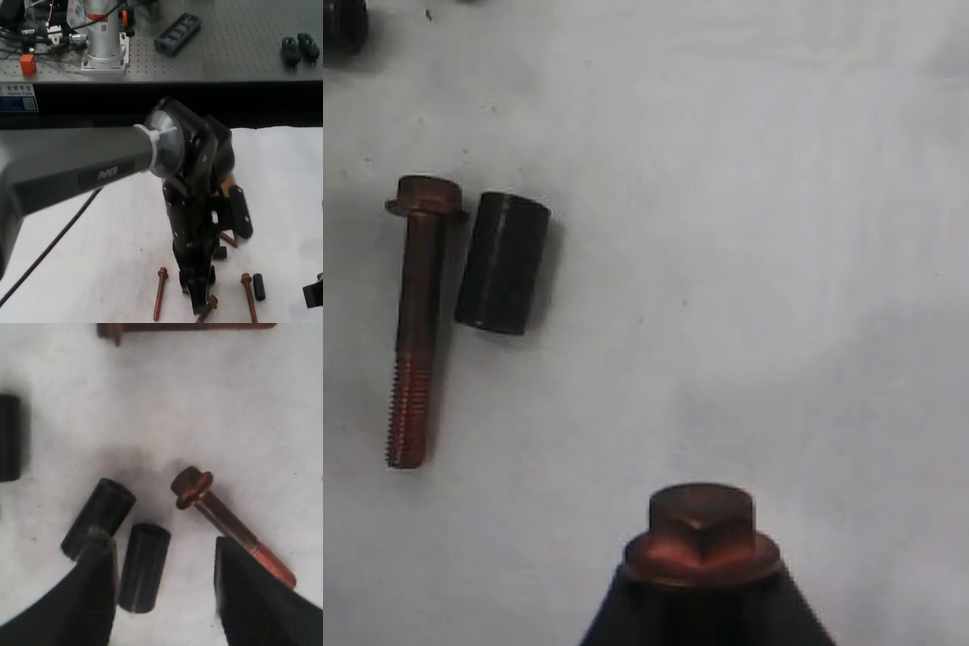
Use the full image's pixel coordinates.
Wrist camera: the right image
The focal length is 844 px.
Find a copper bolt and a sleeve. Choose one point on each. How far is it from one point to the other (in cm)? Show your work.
Copper bolt: pixel (703, 537), depth ≈ 9.5 cm
Sleeve: pixel (500, 262), depth ≈ 19.8 cm
Difference in the image plane ≈ 6.3 cm
Depth difference = 19.8 − 9.5 = 10.3 cm
Straight-line distance = √(difference in the image plane² + depth difference²) = √(6.3² + 10.3²) = 12.1 cm
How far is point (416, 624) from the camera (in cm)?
20.9
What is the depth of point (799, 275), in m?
0.21
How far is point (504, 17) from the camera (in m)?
0.21
